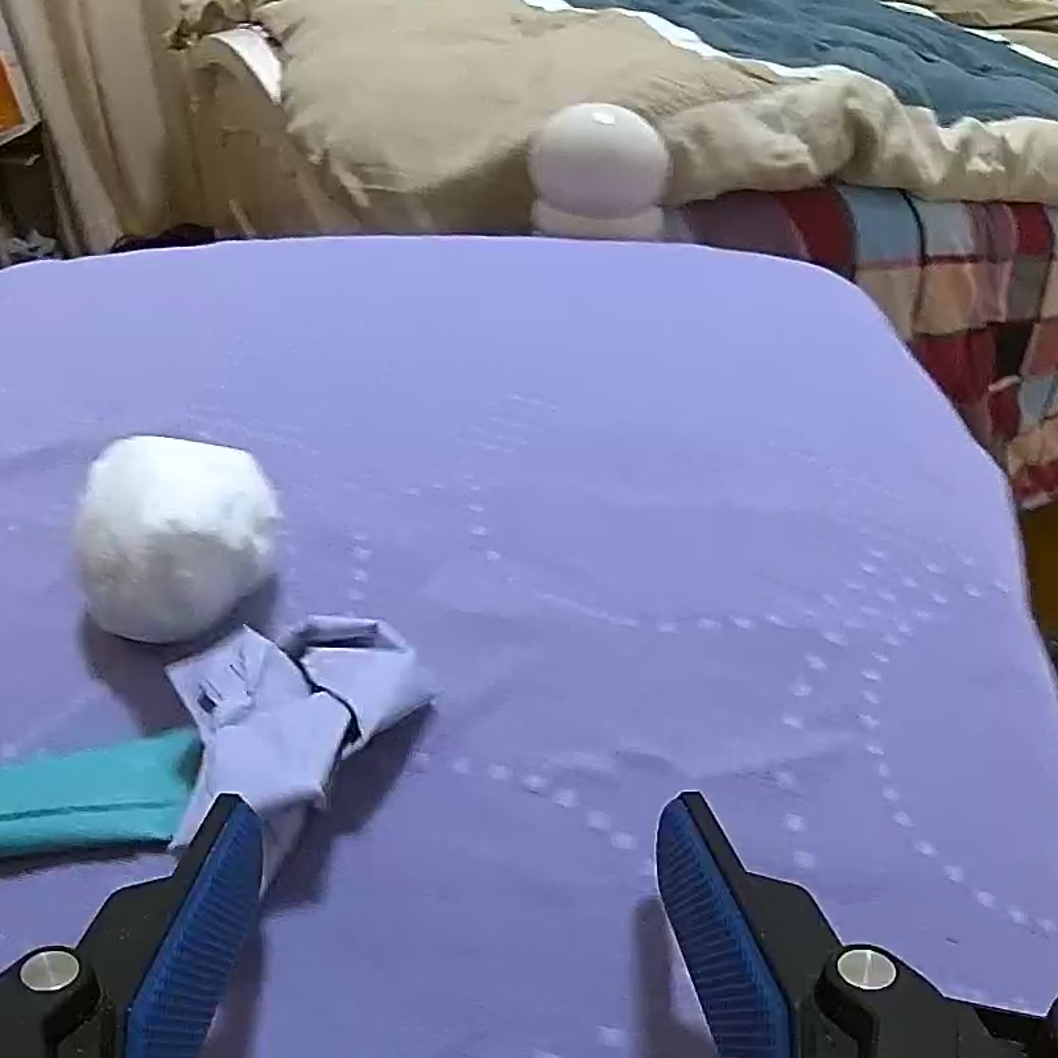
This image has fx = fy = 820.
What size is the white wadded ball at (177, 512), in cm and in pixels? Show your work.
Actual span: about 4.2 cm
Edges: (158, 643), (189, 440)
Span in pixels = sqrt((189 - 158)^2 + (643 - 440)^2) = 205 px
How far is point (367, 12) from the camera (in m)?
0.576
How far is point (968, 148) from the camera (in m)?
0.407
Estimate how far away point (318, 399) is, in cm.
22.9
